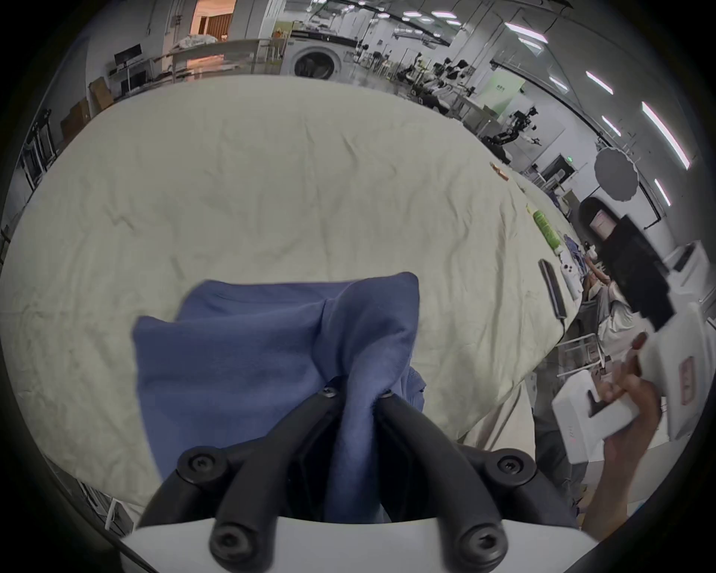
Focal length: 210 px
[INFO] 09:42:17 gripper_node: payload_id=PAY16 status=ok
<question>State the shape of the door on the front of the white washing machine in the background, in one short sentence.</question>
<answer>The washing machine's door is round.</answer>
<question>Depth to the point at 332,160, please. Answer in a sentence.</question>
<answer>In camera coordinates, the point at 332,160 has a depth of 29.6 cm.</answer>
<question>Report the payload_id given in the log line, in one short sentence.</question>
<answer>The payload_id is PAY16.</answer>
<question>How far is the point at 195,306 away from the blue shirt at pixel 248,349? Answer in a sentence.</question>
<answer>Going straight from the point at 195,306 to the blue shirt at pixel 248,349 covers 8.0 cm.</answer>
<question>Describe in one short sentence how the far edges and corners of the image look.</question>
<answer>The image has a wide fisheye distortion, with the corners fading to black.</answer>
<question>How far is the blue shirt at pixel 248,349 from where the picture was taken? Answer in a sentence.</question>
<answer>The distance from the camera to the blue shirt at pixel 248,349 is 11.9 cm.</answer>
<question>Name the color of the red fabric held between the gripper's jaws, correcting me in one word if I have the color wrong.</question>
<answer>Blue</answer>
